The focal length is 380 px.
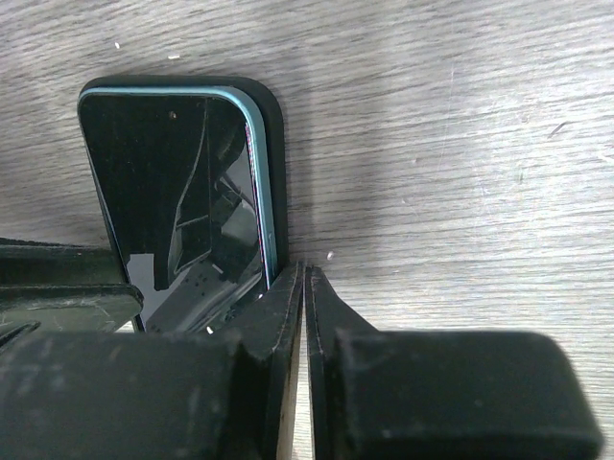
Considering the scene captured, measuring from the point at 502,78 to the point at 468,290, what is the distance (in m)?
0.07

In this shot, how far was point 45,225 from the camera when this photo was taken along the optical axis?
176mm

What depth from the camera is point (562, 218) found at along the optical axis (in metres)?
0.12

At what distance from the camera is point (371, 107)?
0.12 m

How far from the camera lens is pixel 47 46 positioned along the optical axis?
0.447 feet

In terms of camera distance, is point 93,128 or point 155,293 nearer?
point 93,128

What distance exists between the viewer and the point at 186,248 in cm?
14.5

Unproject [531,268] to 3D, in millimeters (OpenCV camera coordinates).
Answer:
(79, 14, 132)

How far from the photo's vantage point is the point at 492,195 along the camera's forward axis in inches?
4.88

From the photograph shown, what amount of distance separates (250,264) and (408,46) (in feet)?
0.29

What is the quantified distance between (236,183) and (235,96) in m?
0.03

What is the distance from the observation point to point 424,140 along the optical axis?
12.1cm

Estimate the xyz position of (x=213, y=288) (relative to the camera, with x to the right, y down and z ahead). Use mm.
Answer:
(-38, 24, 150)

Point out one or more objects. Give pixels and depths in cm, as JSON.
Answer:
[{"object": "phone", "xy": [174, 183], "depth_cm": 13.3}]

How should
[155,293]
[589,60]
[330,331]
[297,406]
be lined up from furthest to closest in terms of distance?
[297,406] > [155,293] > [589,60] > [330,331]

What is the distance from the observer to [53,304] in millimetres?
129

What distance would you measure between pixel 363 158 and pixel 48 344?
11.0 centimetres

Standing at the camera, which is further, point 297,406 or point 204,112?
point 297,406
